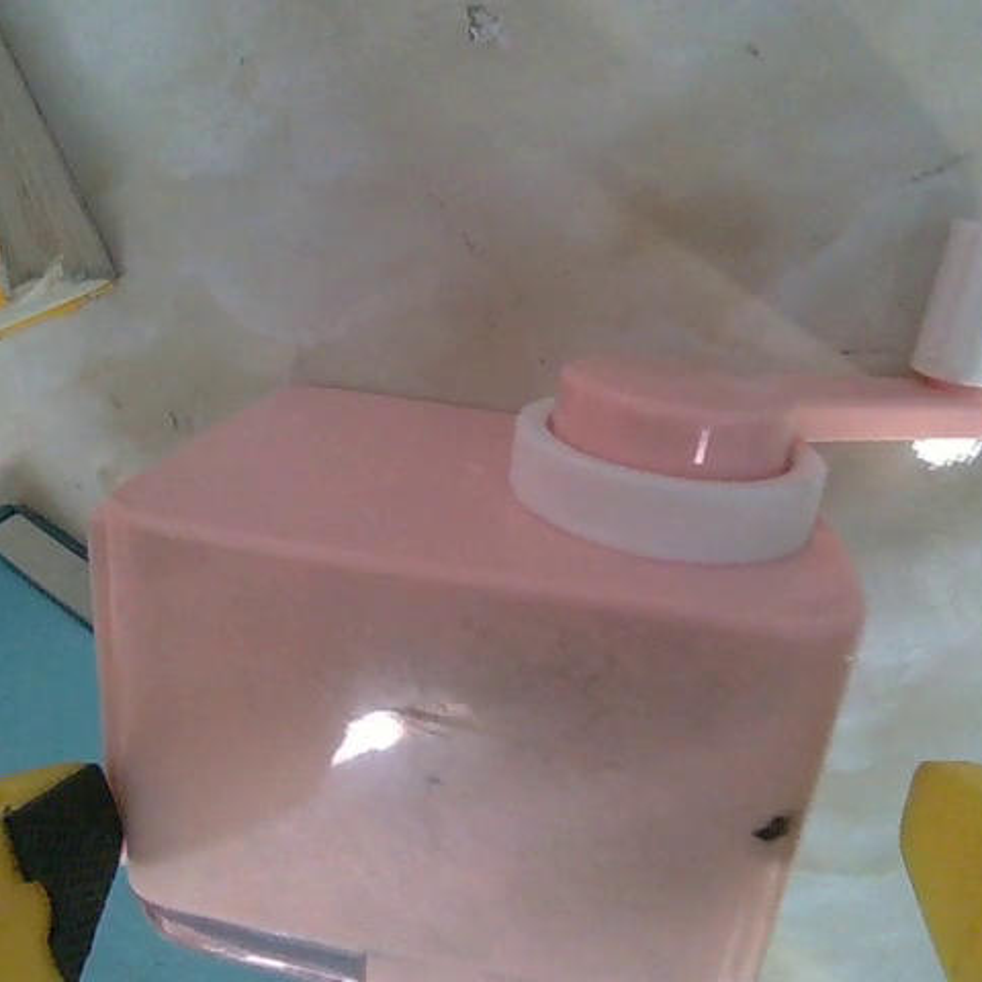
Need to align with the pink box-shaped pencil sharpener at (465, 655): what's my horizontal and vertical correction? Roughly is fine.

left by 5 mm, then up by 25 mm

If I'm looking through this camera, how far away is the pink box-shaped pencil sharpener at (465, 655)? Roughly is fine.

78 mm

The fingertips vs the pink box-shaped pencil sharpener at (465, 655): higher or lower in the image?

lower

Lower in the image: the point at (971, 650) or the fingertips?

the fingertips

